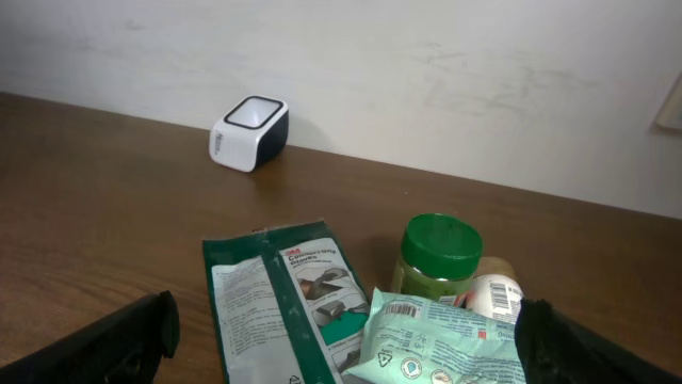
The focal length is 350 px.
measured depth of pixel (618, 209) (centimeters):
57
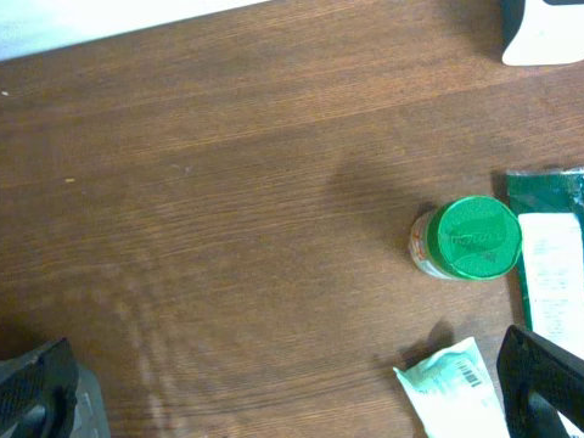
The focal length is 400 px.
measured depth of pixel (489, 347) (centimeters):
38
